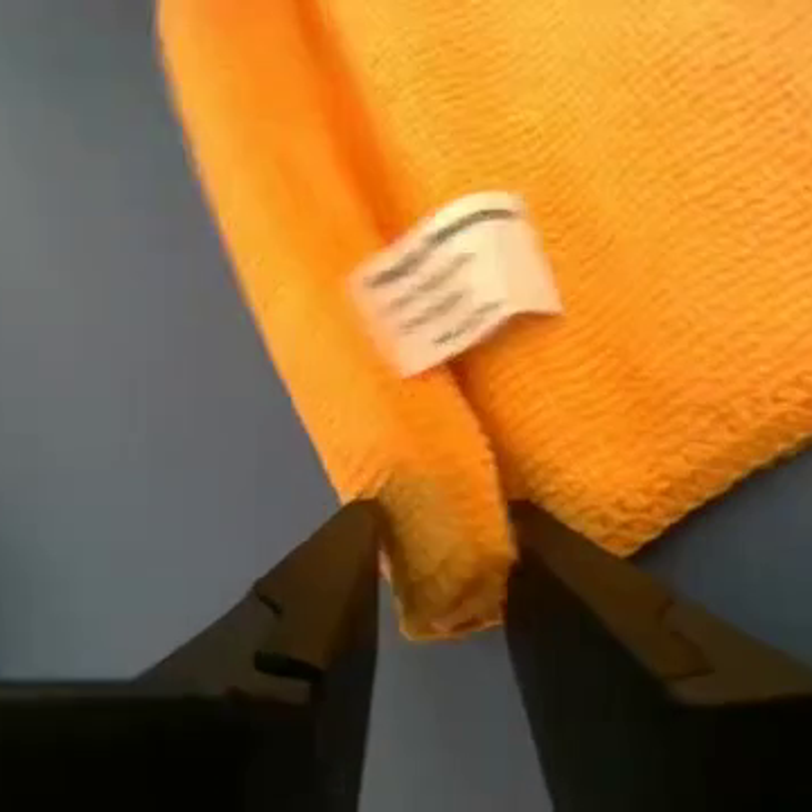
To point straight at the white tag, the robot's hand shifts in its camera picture up.
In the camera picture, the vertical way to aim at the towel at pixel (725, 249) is up.
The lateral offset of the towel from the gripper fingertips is 0.037 m right.
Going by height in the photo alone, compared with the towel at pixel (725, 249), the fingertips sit lower.
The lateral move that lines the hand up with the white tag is 0.003 m right.
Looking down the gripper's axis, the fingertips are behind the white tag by 0.010 m.
